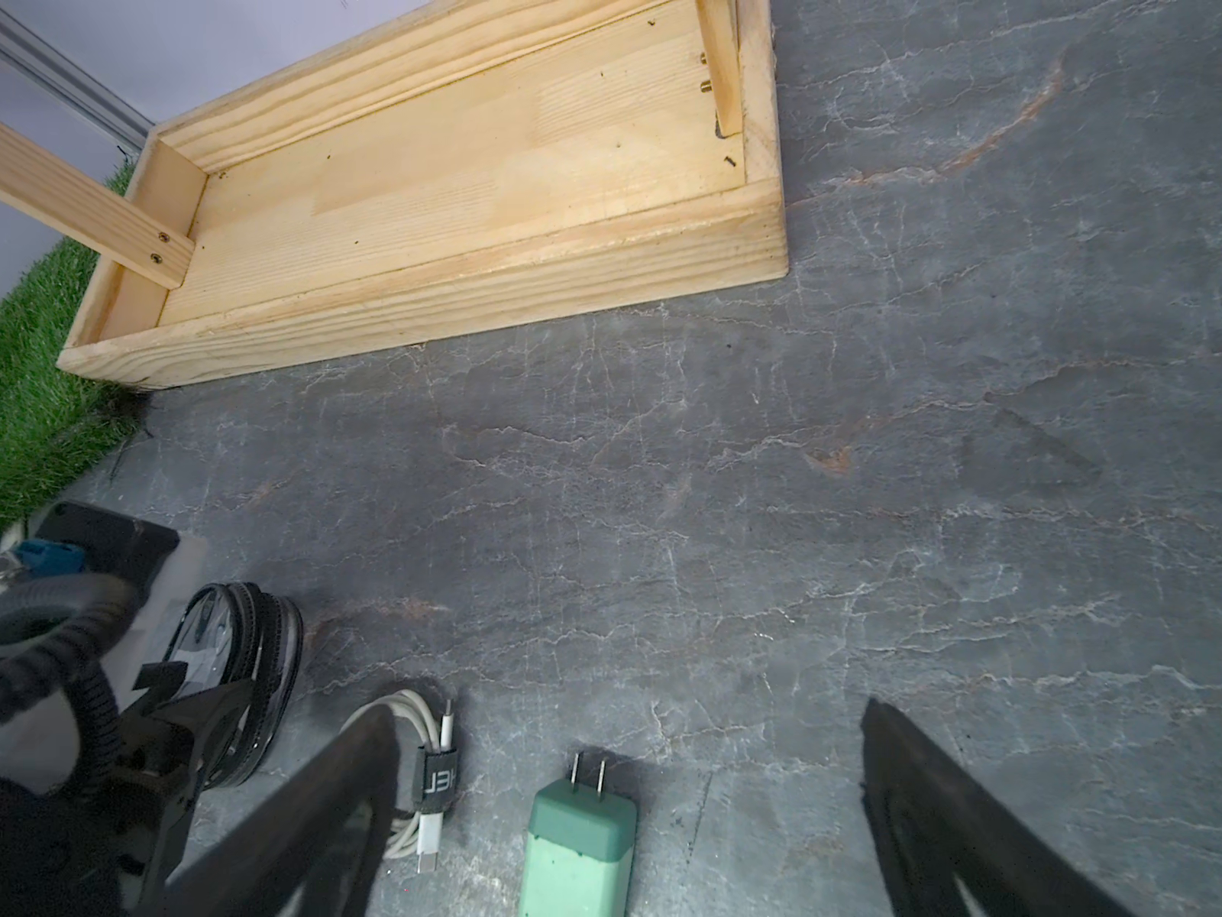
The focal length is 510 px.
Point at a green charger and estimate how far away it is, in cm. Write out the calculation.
Position in the image: (583, 823)
Opposite edges: (528, 833), (634, 846)
Apparent span = sqrt((634 - 528)^2 + (846 - 833)^2) = 107 px
Actual span ≈ 4.5 cm
Depth = focal length * actual span / apparent span = 510 * 4.5 / 107 = 21.4 cm
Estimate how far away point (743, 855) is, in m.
0.21
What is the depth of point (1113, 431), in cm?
21.0
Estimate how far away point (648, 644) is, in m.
0.25
